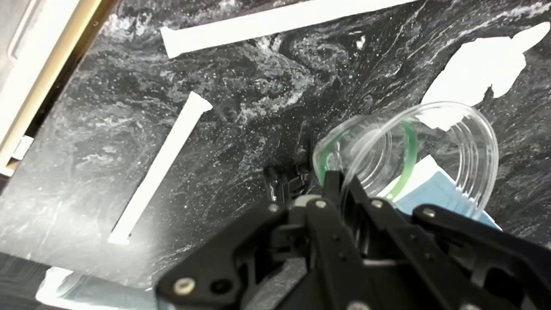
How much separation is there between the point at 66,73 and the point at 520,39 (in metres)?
0.468

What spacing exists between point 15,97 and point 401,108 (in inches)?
16.21

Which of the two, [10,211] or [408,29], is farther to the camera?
[10,211]

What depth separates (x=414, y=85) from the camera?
335 millimetres

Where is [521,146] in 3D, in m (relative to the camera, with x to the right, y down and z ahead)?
(0.326, -0.013, 0.425)

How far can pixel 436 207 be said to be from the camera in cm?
12.3

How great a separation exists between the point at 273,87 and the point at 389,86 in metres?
0.124

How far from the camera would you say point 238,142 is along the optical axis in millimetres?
349

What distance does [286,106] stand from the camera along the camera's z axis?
1.077ft

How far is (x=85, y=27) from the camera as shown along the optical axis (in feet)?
0.992

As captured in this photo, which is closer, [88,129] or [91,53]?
[91,53]

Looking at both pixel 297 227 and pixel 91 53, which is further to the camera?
pixel 91 53

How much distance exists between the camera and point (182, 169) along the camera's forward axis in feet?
1.182

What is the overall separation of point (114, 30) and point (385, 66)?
9.74 inches

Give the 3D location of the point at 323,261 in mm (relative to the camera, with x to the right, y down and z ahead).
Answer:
(13, 29, 88)

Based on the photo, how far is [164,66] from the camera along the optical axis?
283 millimetres

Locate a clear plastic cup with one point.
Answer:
[477, 172]

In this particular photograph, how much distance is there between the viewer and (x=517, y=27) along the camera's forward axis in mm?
312
